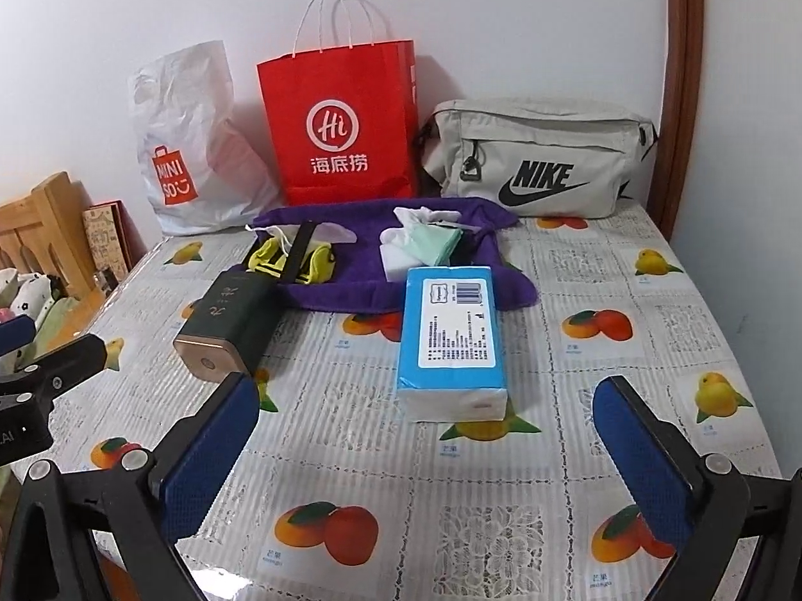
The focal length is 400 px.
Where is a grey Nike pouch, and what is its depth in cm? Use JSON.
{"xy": [531, 156], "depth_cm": 56.1}
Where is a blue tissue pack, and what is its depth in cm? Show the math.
Pixel: (449, 361)
Edges: (400, 344), (500, 344)
Size in the image = 500 - 400 = 100 px
True size ≈ 8.6 cm
Depth = focal length * true size / size in the image = 400 * 8.6 / 100 = 34.4 cm
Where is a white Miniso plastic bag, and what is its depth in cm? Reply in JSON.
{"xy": [206, 181], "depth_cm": 54.9}
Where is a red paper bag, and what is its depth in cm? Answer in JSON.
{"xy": [342, 112], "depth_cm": 55.7}
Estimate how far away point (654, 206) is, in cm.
72.9
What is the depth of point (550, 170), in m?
0.56
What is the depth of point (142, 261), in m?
0.58
